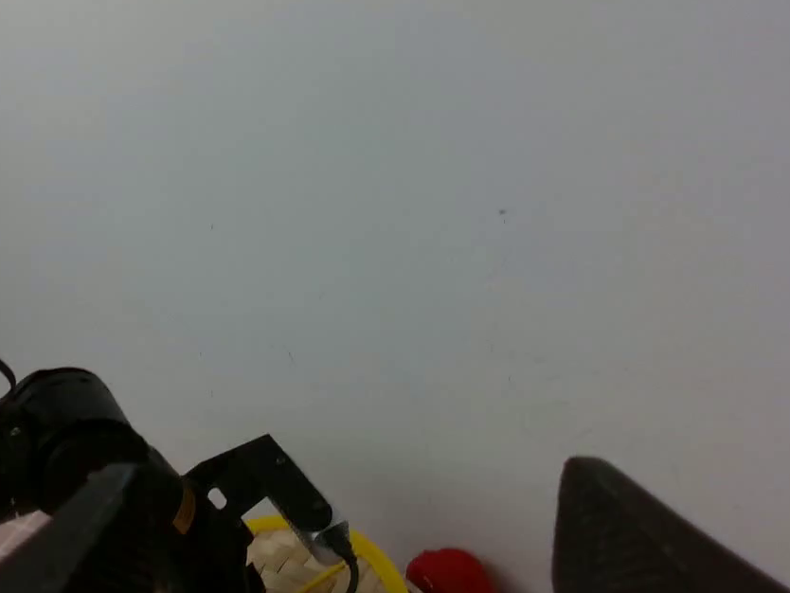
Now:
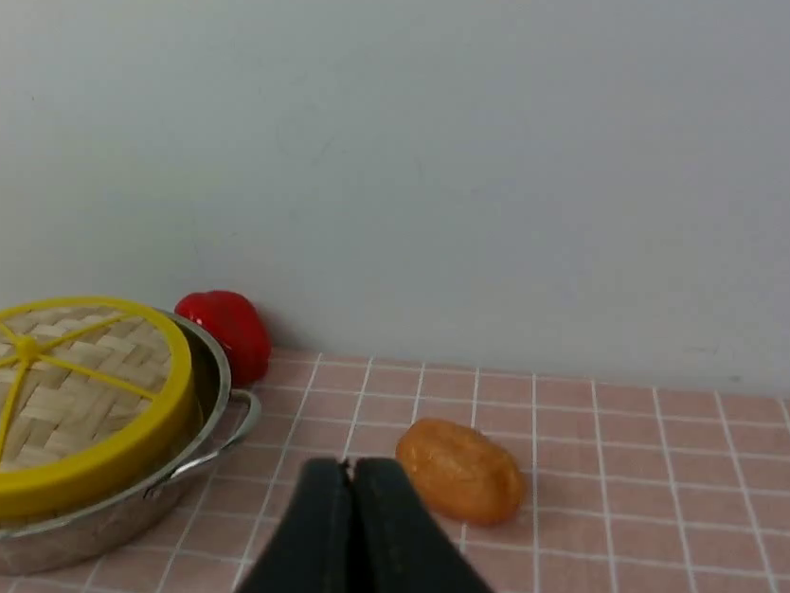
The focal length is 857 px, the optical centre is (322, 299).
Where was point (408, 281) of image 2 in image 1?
hidden
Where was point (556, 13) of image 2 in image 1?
out of view
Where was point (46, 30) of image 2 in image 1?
[312, 305]
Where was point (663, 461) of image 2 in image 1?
out of view
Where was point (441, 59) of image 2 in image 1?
[714, 397]
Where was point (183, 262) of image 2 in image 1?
[417, 509]
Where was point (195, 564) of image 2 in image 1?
out of view
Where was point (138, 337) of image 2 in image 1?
out of view
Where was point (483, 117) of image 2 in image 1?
[755, 455]
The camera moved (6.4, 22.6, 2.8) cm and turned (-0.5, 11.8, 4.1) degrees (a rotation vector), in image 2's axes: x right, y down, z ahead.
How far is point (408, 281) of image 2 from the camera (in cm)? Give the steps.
In image 1: hidden, so can't triangulate
Estimated depth ≈ 73.9 cm
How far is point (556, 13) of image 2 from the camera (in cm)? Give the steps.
In image 1: out of view, so can't triangulate
Estimated depth ≈ 59.5 cm
